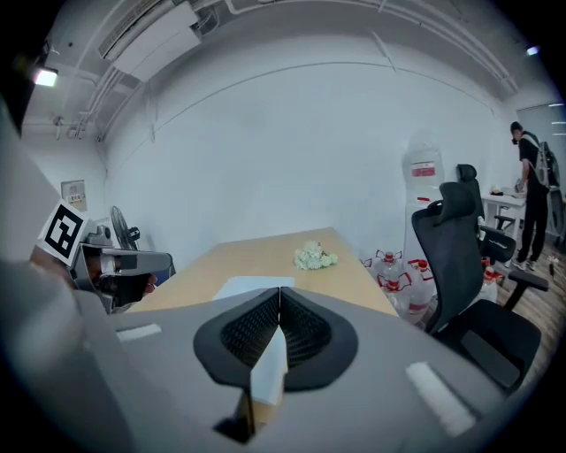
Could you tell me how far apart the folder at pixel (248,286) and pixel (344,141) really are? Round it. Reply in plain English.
That's roughly 112 centimeters.
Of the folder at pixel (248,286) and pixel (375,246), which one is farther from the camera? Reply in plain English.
pixel (375,246)
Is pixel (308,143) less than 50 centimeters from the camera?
No
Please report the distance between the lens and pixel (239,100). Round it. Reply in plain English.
93 centimeters from the camera.
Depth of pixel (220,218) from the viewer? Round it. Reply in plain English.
The camera is 115 centimeters from pixel (220,218).
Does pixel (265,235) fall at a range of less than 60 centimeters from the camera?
No
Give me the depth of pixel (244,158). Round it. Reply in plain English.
I'd say 102 centimeters.
